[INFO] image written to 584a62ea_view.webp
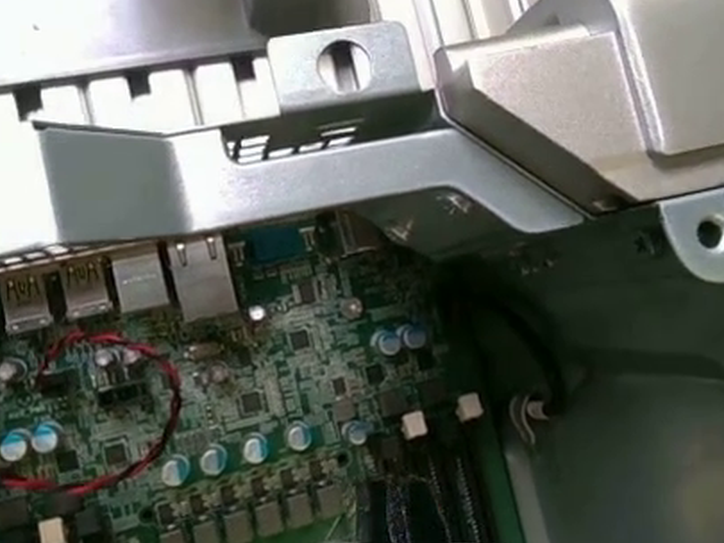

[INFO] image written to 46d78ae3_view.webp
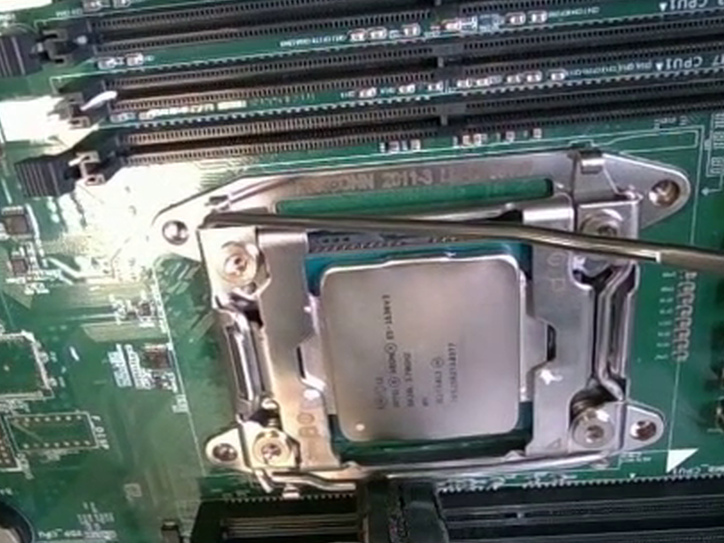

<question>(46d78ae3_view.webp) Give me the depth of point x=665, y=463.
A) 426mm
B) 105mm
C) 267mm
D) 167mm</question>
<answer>D</answer>
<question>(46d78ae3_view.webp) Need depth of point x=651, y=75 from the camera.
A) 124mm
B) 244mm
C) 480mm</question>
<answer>A</answer>
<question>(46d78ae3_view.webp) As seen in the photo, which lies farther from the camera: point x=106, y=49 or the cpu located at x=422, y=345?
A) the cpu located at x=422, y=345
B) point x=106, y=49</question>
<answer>A</answer>
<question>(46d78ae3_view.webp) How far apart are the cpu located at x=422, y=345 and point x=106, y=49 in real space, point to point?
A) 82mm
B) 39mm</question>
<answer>A</answer>
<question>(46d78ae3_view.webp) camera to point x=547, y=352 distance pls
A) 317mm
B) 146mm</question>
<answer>B</answer>
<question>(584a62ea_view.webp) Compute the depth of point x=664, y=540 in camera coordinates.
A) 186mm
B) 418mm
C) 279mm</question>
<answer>A</answer>
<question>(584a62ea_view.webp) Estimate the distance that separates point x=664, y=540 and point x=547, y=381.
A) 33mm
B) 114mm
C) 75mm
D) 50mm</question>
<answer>D</answer>
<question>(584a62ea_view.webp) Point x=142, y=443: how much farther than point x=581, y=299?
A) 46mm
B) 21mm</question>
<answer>A</answer>
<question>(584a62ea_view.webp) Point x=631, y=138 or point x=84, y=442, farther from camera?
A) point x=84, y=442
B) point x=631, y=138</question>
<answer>A</answer>
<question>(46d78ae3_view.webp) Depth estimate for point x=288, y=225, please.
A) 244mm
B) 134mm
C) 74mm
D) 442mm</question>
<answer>B</answer>
